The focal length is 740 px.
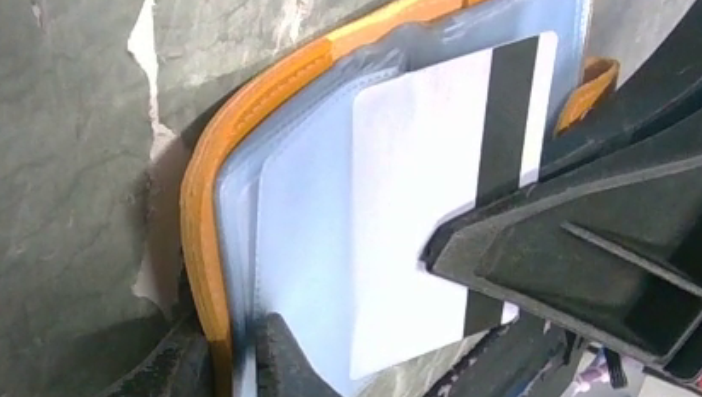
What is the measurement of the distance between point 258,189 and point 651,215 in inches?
4.52

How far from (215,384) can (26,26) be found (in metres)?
0.08

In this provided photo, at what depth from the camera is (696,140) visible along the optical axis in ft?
0.63

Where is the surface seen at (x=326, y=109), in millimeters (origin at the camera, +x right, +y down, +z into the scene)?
(-5, -17, 148)

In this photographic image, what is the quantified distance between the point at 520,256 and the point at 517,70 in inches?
1.87

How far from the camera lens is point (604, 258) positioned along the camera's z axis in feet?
0.67

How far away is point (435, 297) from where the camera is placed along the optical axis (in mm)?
197

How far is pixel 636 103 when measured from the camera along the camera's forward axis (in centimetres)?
20.8

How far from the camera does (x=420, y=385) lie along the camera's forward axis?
0.886ft

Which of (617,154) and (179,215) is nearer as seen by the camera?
(179,215)

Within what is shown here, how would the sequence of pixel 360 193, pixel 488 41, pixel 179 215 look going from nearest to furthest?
1. pixel 179 215
2. pixel 360 193
3. pixel 488 41

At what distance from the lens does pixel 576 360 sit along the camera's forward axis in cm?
45.3

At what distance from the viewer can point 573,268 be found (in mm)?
202

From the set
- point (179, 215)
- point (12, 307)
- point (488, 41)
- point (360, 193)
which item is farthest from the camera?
point (488, 41)

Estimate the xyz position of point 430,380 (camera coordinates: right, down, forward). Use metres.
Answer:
(0.029, 0.069, 0.277)

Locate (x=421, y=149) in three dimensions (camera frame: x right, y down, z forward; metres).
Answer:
(0.015, -0.011, 0.170)

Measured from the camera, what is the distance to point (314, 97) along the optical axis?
14.7 centimetres

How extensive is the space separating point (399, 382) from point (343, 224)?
107mm

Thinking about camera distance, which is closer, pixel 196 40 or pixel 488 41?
pixel 196 40

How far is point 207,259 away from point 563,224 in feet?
0.33

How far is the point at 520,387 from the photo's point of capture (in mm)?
374

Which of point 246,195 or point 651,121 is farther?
point 651,121

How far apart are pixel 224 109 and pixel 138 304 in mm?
39
